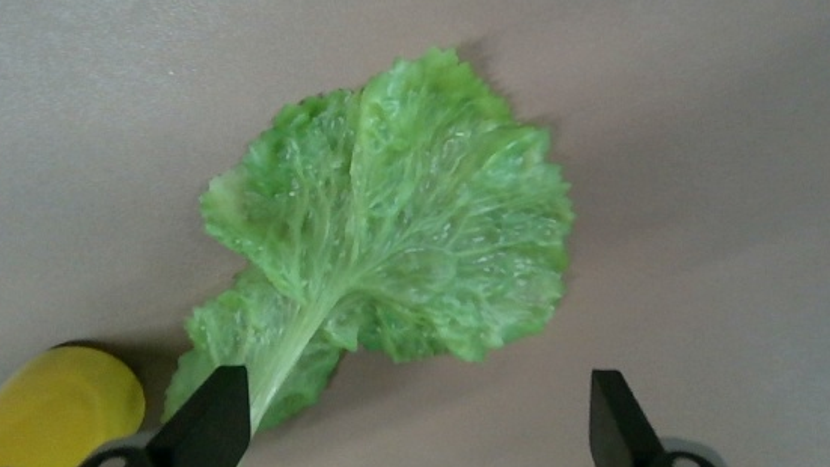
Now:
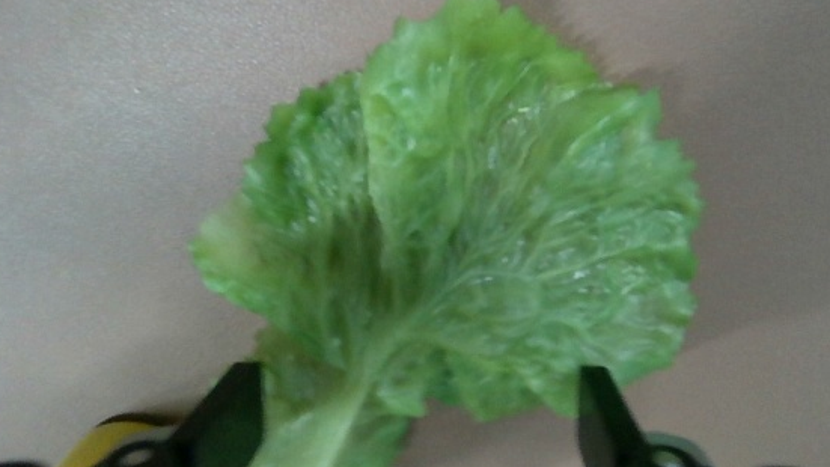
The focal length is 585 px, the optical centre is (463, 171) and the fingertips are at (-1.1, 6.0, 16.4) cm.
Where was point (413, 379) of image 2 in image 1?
[351, 323]
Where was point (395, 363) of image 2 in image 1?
[340, 307]
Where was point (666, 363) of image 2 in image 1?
[539, 331]
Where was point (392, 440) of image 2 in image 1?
[324, 372]
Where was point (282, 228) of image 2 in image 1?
[267, 197]
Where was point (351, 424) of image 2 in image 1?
[303, 349]
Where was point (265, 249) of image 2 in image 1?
[252, 211]
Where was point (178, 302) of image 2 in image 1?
[158, 246]
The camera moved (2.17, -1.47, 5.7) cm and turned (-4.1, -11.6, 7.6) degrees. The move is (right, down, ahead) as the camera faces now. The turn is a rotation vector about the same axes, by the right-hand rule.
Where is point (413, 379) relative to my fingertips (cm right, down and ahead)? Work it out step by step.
Match in image 1: (351, 323)
Lens distortion: small
With the camera's turn undone = (351, 323) rotated by (4.1, 11.6, -7.6) degrees = (489, 282)
Shift in y = 282 − 379 = -97 px
Pixels from centre = 282 − 171 = 111 px
Depth = (focal length × move down − pixels from centre × move ahead) ÷ shift = (585 × (-1.47) − 111 × 5.7) ÷ (-97) = (-859.95 − 632.7) ÷ (-97) = -1492.65 ÷ (-97) = 15.4 cm
Right of the camera = (x − centre x) × depth ÷ focal length = (413 − 463) × 15.4 ÷ 585 = -1.3 cm
Down from the camera = (y − centre y) × depth ÷ focal length = (379 − 171) × 15.4 ÷ 585 = 5.5 cm
Offset = (right, down, depth) − fingertips = (-1.3, 5.5, 15.4) − (-1.1, 6.0, 16.4) = (-0.2, -0.5, -1.0) cm
Would closing now pinch that exact spot? yes
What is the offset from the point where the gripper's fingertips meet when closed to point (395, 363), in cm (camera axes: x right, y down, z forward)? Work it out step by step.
Match in image 1: (340, 307)
Lens distortion: small
With the camera's turn undone = (340, 307) rotated by (4.1, 11.6, -7.6) degrees = (476, 268)
Shift in y = 268 − 363 = -95 px
Pixels from centre = 268 − 171 = 97 px
Depth = (focal length × move down − pixels from centre × move ahead) ÷ shift = (585 × (-1.47) − 97 × 5.7) ÷ (-95) = (-859.95 − 552.9) ÷ (-95) = -1412.85 ÷ (-95) = 14.9 cm
Right of the camera = (x − centre x) × depth ÷ focal length = (395 − 463) × 14.9 ÷ 585 = -1.7 cm
Down from the camera = (y − centre y) × depth ÷ focal length = (363 − 171) × 14.9 ÷ 585 = 4.9 cm
Offset = (right, down, depth) − fingertips = (-1.7, 4.9, 14.9) − (-1.1, 6.0, 16.4) = (-0.6, -1.1, -1.5) cm
Would closing now pinch that exact spot? maybe
